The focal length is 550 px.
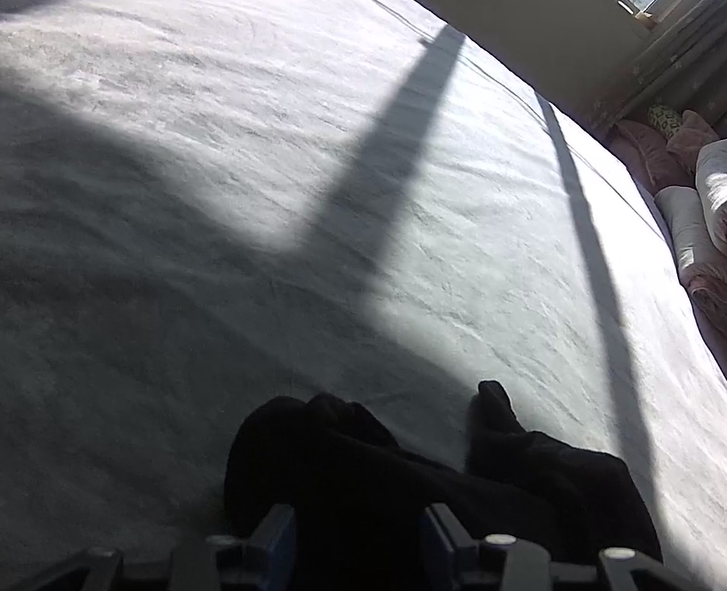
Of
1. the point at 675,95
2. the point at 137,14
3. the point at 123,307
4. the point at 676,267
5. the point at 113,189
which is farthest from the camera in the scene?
the point at 675,95

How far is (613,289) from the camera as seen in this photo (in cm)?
61.8

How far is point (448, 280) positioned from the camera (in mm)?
386

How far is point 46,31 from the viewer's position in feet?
1.068

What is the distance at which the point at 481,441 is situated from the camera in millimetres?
279

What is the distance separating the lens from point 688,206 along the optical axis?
1123mm

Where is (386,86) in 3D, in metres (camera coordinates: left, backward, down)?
(-0.027, -0.622, -0.251)

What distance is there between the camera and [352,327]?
11.49 inches

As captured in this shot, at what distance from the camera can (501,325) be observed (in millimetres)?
386

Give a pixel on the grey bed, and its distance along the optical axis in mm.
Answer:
(157, 221), 261 mm

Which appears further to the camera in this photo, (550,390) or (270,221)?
(550,390)

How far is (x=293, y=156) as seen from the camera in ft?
1.254

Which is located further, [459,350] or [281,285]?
[459,350]

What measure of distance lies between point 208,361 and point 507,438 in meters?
0.155

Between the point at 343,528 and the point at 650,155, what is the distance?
196.4 cm

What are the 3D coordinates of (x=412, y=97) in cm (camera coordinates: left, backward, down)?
(-6.0, -64.8, -24.6)

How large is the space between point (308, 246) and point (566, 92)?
2.302 meters

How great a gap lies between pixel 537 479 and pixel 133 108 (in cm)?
31.7
